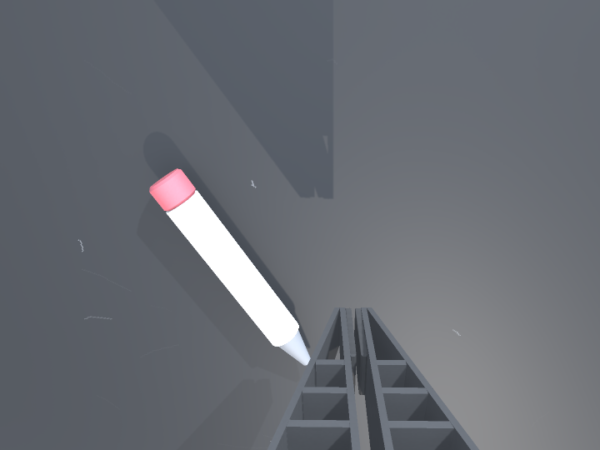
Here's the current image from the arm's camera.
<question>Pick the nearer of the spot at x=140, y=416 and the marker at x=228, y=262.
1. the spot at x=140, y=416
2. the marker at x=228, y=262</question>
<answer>2</answer>
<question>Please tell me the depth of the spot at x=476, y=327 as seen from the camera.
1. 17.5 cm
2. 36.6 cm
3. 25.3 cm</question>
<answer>1</answer>
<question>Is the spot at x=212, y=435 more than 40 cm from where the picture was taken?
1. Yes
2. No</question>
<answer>2</answer>
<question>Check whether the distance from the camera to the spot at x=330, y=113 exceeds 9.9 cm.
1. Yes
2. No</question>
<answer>1</answer>
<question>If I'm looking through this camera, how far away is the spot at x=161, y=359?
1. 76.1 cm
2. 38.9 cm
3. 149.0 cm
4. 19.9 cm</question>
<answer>4</answer>
